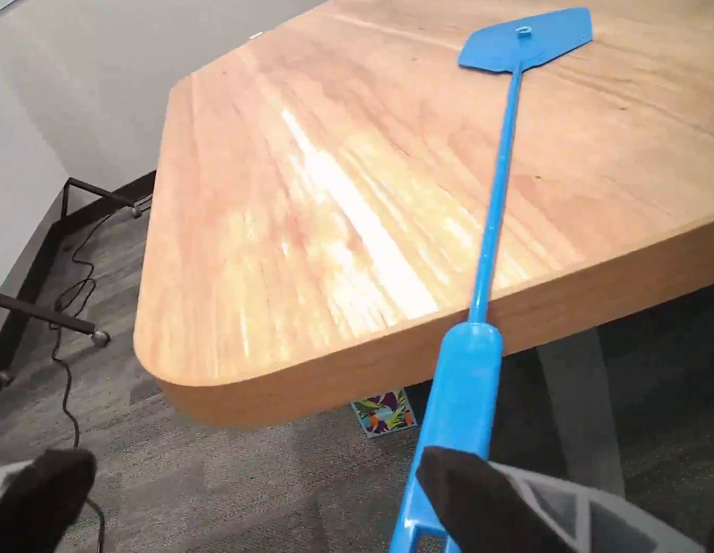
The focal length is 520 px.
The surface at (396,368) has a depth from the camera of 0.2 meters.
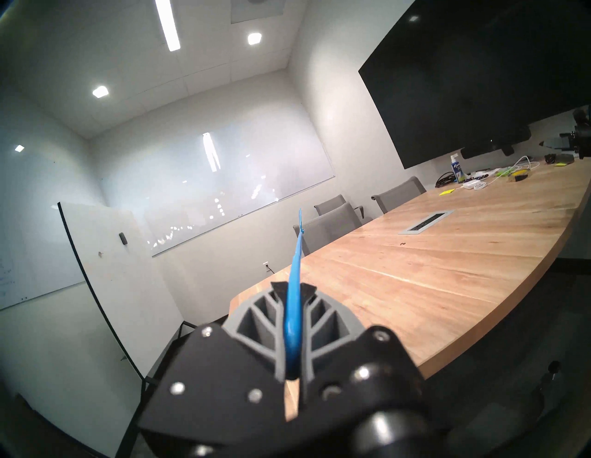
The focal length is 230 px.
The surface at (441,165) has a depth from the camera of 1.7 meters.
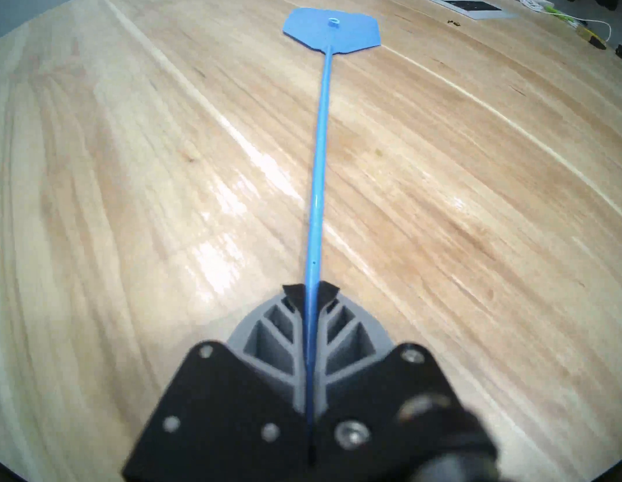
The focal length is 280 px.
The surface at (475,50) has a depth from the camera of 0.3 meters.
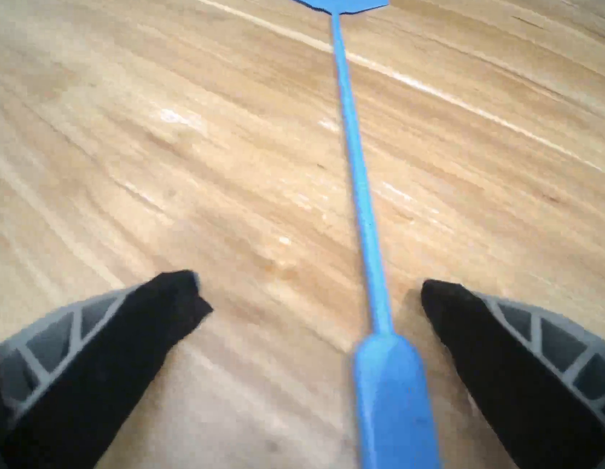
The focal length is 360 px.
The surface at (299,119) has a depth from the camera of 0.2 meters.
